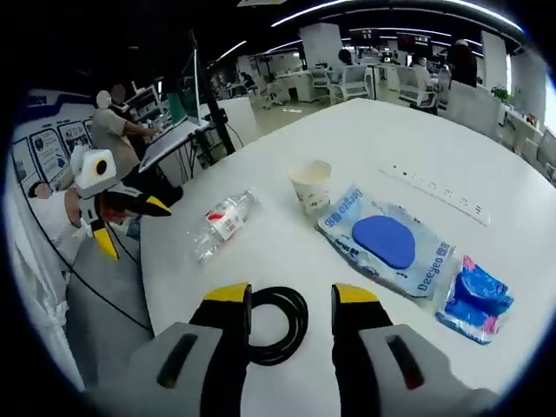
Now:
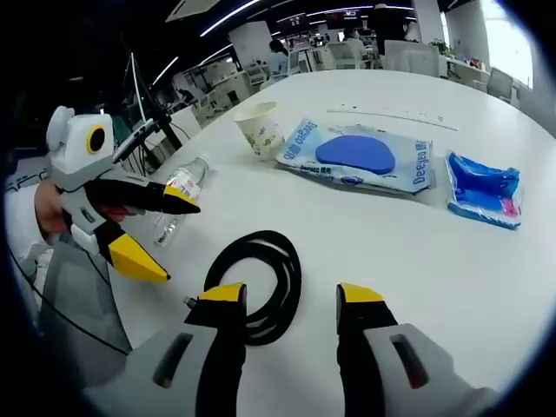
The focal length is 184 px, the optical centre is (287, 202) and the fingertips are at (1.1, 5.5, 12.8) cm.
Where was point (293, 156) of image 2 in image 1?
[332, 224]
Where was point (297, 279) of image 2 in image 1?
[302, 331]
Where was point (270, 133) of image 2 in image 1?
[318, 197]
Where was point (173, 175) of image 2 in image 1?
[222, 205]
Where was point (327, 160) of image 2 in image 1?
[359, 241]
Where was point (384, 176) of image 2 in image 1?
[397, 273]
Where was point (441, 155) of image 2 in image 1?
[457, 257]
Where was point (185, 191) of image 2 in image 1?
[231, 225]
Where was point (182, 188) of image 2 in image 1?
[229, 222]
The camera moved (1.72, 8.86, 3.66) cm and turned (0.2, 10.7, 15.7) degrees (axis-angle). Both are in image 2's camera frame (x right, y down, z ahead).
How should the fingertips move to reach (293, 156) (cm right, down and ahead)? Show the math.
Same point in image 1: (332, 224)
Lens distortion: small
Corrected for the turn = (332, 224) rotated by (-0.2, -10.7, -15.7) degrees = (301, 216)
Disparity in y = 216 - 156 = 60 px
Pixels from centre = 216 - 202 = 14 px
Depth = (focal length · move down - pixels from centre · move ahead) / disparity = (184 · 8.86 - 14 · 3.66) / 60 = (1630.24 - 51.24) / 60 = 1579 / 60 = 26.3 cm
Right of the camera = (x - centre x) · depth / focal length = (293 - 287) · 26.3 / 184 = 0.9 cm
Down from the camera = (y - centre y) · depth / focal length = (156 - 202) · 26.3 / 184 = -6.6 cm
From the fingertips = (right, down, depth) - fingertips = (0.9, -6.6, 26.3) - (1.1, 5.5, 12.8) = (-0.2, -12.1, 13.5) cm
Would closing now pinch that exact spot? no
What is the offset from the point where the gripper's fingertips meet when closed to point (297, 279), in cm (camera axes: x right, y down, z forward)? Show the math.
Same point in image 1: (302, 331)
Lens distortion: too large to triangulate
Depth by eye ≈ 14.1 cm
Right of the camera ≈ 0.8 cm
Down from the camera ≈ 6.3 cm
From the fingertips = (right, down, depth) - fingertips = (0.8, 6.3, 14.1) - (1.1, 5.5, 12.8) = (-0.3, 0.8, 1.3) cm
Would closing now pinch that exact spot? maybe
